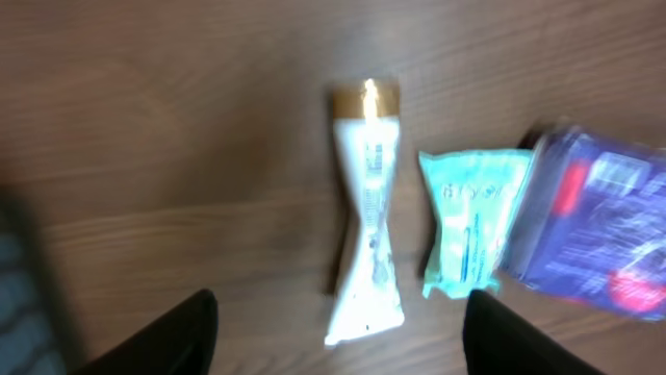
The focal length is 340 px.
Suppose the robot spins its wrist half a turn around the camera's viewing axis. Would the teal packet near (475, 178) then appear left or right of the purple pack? right
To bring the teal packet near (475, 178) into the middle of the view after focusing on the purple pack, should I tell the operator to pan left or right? left
